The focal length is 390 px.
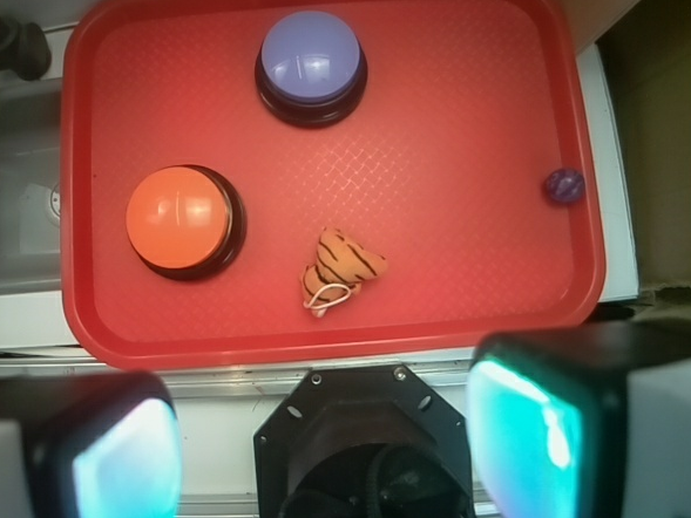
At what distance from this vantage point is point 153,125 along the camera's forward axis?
328 millimetres

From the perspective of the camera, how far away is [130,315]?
1.033ft

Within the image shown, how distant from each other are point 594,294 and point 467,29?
263 mm

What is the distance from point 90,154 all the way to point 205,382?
0.225 metres

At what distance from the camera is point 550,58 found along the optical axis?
34.9 centimetres

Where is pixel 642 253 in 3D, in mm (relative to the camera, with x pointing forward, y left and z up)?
(351, -275, 5)

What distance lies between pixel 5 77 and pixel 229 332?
33.8 cm

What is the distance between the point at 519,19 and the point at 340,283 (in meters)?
0.305

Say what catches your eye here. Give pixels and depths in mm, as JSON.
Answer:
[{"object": "ball", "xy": [563, 185], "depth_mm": 328}]

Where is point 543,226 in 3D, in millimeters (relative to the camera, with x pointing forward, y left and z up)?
(340, -174, 28)

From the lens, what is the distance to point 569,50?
339 millimetres

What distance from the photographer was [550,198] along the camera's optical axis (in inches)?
13.47

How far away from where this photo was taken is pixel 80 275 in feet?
1.002

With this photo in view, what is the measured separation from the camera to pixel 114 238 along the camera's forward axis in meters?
0.319

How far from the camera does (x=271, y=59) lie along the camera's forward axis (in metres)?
0.304
